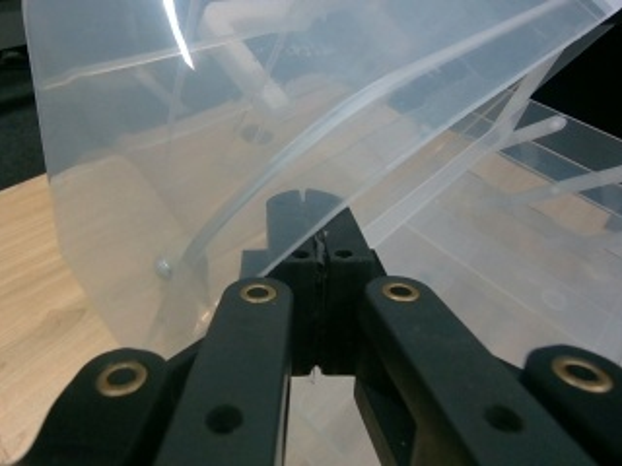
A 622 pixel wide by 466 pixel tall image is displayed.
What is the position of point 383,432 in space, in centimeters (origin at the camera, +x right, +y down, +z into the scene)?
(1.2, 3.2, 7.0)

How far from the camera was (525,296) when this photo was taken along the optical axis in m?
0.378

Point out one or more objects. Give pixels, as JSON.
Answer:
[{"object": "lid", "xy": [249, 117]}]

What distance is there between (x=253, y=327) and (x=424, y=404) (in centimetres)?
2.7

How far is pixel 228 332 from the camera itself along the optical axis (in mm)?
65

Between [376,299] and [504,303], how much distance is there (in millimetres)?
334

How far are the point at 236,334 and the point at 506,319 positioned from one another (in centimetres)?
35.0

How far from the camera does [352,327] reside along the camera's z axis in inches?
3.45

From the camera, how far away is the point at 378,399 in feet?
0.246

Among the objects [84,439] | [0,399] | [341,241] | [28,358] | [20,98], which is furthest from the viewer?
[20,98]

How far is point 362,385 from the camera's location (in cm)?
7.9

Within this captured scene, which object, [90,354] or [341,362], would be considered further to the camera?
[90,354]

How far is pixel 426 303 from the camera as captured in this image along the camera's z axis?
0.249ft

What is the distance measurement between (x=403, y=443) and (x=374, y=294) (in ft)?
0.080

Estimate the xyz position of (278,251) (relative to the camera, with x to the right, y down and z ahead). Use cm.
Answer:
(-0.7, 0.4, 8.9)

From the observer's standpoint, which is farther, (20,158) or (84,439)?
(20,158)

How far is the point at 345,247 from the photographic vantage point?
0.092 meters

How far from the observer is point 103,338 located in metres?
0.320
